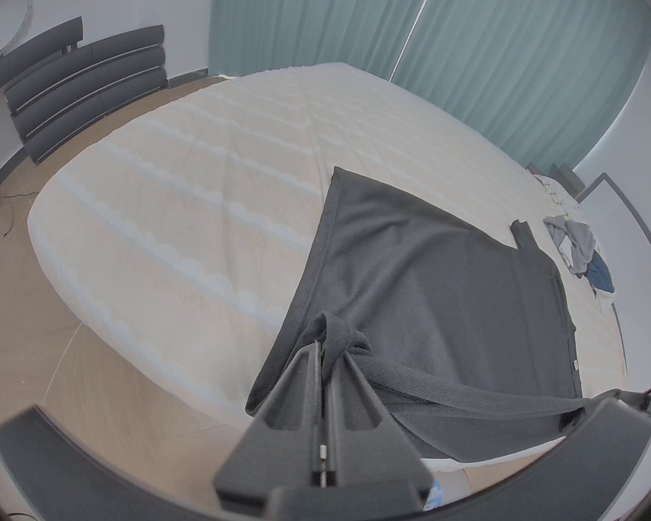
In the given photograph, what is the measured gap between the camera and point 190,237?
167 millimetres

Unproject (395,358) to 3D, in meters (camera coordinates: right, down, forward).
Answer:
(0.055, 0.078, 0.154)

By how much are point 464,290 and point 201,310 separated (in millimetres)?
268

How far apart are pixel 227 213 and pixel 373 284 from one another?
15.8 centimetres

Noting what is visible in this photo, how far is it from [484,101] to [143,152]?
1.80 m

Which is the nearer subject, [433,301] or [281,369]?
[281,369]

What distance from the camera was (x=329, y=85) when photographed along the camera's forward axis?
53.0 centimetres

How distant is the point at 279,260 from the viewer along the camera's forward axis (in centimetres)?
18.3

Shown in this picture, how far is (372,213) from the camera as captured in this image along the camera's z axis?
23.7cm

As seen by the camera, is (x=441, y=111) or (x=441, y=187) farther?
(x=441, y=111)

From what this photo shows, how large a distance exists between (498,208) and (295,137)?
0.48 metres

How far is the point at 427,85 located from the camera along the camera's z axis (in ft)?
3.37

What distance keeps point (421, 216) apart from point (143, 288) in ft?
1.05

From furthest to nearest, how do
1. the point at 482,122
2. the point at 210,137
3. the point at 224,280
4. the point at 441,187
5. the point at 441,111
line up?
the point at 482,122, the point at 441,111, the point at 441,187, the point at 210,137, the point at 224,280

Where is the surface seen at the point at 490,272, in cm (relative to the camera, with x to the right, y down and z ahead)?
(23.4, 2.1, 24.9)

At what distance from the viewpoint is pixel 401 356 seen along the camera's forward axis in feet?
0.51

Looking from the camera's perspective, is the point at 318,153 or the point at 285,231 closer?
the point at 285,231

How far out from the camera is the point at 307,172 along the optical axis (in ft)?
0.84

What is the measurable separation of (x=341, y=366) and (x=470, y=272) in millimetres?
243

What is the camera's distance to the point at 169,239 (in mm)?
160

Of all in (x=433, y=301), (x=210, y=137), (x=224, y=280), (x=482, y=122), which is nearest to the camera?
(x=224, y=280)

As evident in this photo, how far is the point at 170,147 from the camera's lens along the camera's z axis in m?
0.21

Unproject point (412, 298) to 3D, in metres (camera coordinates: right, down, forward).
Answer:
(0.085, 0.038, 0.194)
